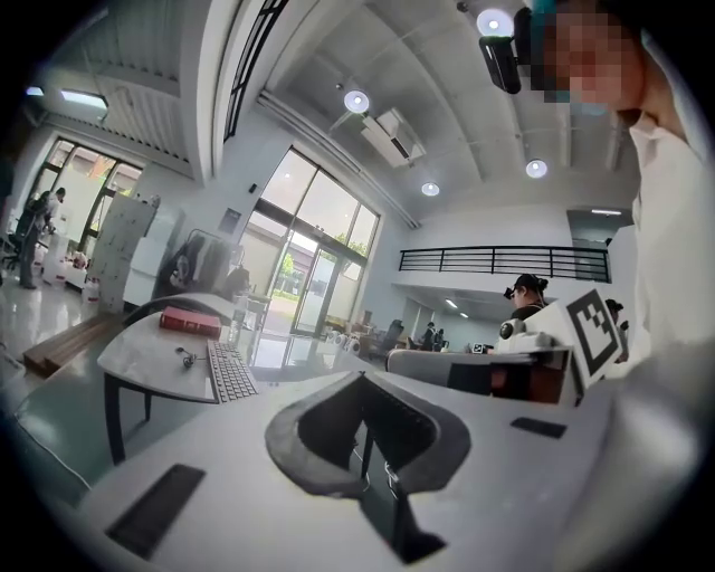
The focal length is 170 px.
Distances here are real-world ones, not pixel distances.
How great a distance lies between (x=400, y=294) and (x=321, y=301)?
313.5 cm

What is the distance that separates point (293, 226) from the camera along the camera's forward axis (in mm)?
3864

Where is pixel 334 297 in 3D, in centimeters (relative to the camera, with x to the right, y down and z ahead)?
(-73.2, 25.3, 481.1)

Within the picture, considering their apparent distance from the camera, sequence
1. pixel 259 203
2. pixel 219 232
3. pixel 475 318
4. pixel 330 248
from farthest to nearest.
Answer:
1. pixel 475 318
2. pixel 330 248
3. pixel 259 203
4. pixel 219 232

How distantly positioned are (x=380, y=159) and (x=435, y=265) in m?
3.921

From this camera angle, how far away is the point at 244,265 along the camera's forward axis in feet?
10.448

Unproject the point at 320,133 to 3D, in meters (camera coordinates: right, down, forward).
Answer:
(-0.976, -3.801, 3.214)

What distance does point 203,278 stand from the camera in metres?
2.171

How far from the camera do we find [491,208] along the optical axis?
4.236 meters

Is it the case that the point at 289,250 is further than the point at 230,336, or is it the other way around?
the point at 289,250

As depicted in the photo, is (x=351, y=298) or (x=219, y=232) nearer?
(x=219, y=232)

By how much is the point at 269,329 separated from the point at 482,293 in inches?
213.02

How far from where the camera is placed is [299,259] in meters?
4.095

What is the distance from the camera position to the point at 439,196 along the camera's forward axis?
5521mm

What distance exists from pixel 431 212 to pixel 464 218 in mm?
1304

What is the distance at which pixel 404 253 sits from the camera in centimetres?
604.2

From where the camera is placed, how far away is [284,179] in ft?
11.719

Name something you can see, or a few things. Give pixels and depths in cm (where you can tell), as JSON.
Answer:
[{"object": "keyboard", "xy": [230, 372], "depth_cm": 40.3}, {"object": "red book", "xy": [191, 322]}, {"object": "table", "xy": [141, 363]}]
